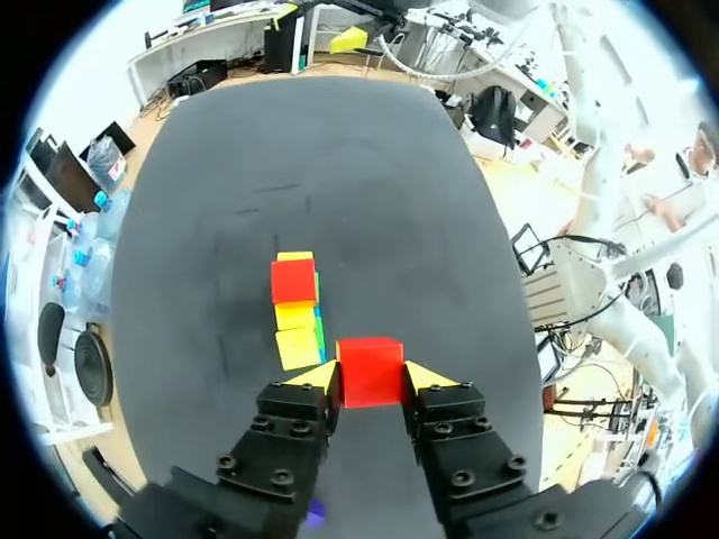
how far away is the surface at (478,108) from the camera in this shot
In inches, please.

about 52 inches

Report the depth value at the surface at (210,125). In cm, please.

about 32 centimeters

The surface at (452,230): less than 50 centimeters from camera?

yep

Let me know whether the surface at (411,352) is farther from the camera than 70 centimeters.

nope

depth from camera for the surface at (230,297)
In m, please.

about 0.25 meters

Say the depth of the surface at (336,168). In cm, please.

about 34 centimeters

